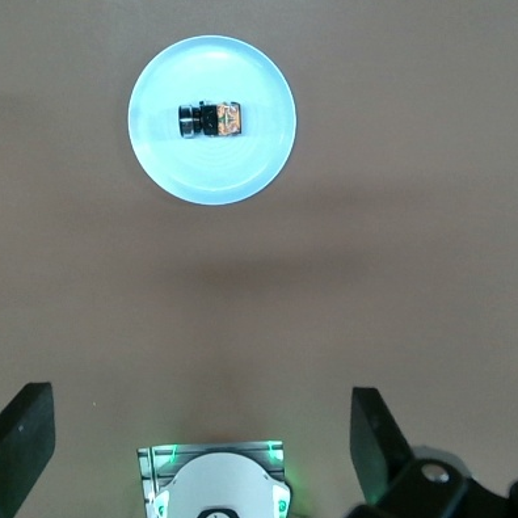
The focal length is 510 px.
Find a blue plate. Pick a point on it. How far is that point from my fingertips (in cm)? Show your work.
Where the fingertips would meet: pixel (207, 399), depth ≈ 16.4 cm
Blue plate: pixel (203, 169), depth ≈ 58.8 cm
Ahead = object depth − fingertip depth = 58.8 − 16.4 = 42.4 cm
Right of the fingertips ≈ -3.2 cm
Down from the fingertips ≈ -11.1 cm
Distance = √(ahead² + right² + down²) = √(42.4² + (-3.2)² + (-11.1)²) = 43.9 cm
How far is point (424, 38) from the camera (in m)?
0.56
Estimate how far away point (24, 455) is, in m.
0.13
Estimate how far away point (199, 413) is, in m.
0.67
